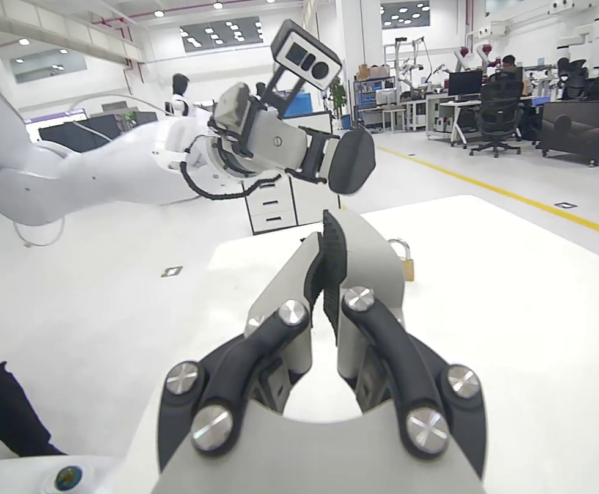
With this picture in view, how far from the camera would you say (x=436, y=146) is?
5.456 meters

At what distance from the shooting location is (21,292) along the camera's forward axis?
8.299 feet

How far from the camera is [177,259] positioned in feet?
8.643

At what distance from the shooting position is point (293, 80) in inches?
11.52

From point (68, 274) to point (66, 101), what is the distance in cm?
541.0

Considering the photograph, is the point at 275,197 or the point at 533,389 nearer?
the point at 533,389

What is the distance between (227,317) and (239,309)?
0.071 ft

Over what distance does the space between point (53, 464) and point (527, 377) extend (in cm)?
85.7

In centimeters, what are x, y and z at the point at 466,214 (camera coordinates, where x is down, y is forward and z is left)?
(-6.7, 58.3, -35.2)

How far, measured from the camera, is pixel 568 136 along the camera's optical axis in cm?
319.8

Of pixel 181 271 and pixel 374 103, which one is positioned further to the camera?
pixel 374 103

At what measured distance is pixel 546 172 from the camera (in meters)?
3.008

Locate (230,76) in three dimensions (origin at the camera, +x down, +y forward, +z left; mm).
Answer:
(-3834, 6257, 1517)

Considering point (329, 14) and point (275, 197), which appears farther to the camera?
point (329, 14)

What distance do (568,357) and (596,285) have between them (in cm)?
15.0

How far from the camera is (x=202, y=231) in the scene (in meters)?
3.190

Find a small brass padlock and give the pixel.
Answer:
(407,264)

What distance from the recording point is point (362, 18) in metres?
4.695
